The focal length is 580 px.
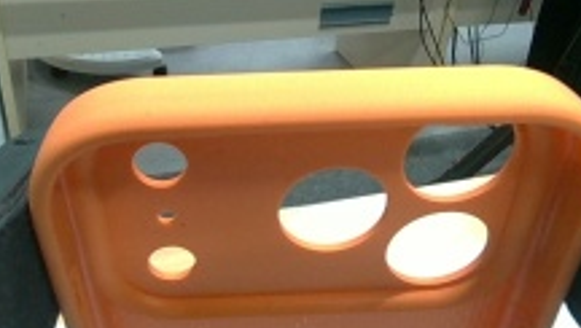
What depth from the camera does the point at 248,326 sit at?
0.313ft

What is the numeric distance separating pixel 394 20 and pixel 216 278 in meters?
1.623

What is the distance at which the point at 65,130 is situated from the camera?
68mm

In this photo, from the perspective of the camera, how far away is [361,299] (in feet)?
0.309

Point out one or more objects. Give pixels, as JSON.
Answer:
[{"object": "orange plastic phone case", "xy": [318, 243]}]

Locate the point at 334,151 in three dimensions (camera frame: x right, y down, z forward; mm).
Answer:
(6, -2, 79)

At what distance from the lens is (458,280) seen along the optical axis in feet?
0.312

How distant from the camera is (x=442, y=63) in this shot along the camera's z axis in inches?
69.43

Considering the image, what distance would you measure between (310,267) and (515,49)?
77.06 inches

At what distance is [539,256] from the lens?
9.1 centimetres

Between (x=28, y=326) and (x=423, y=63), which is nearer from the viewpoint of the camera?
(x=28, y=326)

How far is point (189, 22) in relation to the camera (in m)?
1.415

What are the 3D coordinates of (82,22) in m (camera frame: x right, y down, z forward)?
(-0.491, -0.332, 1.315)

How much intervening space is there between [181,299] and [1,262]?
31 mm

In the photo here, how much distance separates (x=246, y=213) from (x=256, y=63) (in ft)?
6.816

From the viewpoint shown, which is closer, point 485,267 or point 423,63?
point 485,267

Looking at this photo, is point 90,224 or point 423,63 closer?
point 90,224

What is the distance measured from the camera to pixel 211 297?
0.092m
